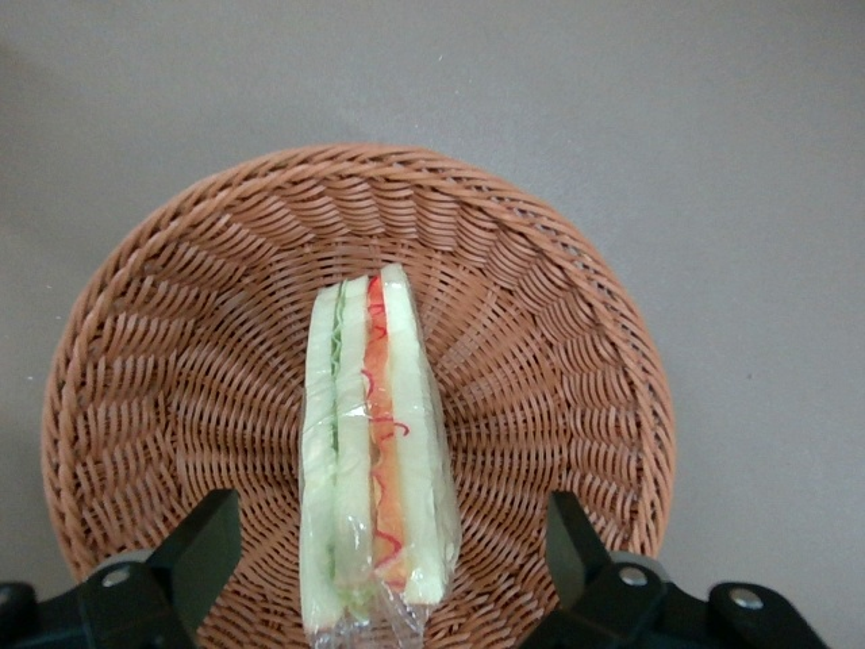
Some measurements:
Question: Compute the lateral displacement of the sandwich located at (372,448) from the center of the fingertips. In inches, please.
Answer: 0.4 to the left

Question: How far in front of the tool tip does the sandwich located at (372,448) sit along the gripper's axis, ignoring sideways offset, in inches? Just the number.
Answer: 1.3

